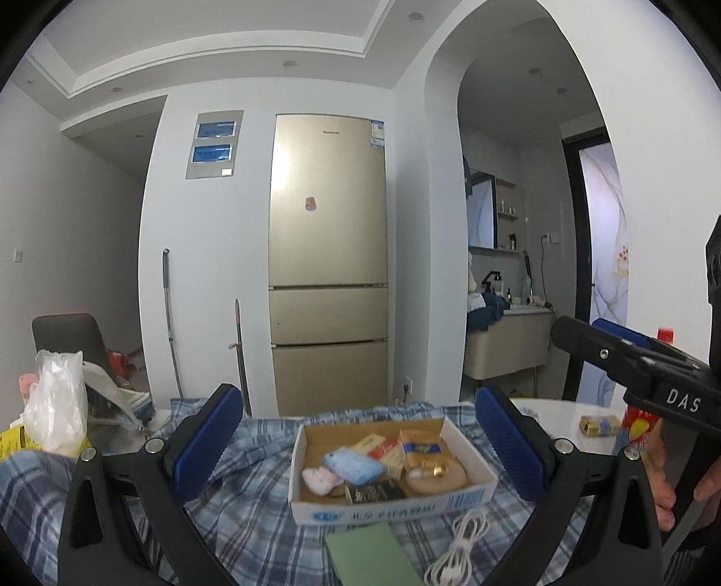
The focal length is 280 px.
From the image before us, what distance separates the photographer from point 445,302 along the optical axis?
1.430 meters

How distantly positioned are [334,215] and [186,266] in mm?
1011

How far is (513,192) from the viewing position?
2025mm

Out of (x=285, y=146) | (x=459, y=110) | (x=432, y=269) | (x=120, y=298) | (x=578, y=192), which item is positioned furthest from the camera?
(x=120, y=298)

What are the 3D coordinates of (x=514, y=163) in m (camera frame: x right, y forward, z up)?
(1.376, 2.037, 1.170)

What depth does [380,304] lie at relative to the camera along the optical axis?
4.109 ft

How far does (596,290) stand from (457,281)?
1.154m

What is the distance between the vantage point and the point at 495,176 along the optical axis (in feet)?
6.391

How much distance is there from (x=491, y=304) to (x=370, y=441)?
1323mm

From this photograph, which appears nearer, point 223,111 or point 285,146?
point 285,146

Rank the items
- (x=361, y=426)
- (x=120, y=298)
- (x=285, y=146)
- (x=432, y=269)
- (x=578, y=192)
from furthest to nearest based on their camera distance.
(x=120, y=298) → (x=578, y=192) → (x=432, y=269) → (x=285, y=146) → (x=361, y=426)

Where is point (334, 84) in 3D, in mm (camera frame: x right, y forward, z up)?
(-190, 1638, 1545)

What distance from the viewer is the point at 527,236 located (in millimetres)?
2074

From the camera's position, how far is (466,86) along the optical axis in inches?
56.15

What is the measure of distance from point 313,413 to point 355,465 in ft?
3.163

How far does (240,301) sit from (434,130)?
1519mm

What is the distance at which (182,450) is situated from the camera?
0.059m

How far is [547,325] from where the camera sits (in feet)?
5.315

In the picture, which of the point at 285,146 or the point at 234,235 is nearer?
the point at 285,146

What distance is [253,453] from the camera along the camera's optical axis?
341 mm

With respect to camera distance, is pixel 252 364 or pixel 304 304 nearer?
pixel 304 304

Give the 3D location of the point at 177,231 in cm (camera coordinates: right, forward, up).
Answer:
(-113.1, 144.2, 39.2)

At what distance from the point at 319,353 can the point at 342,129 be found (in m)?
1.042
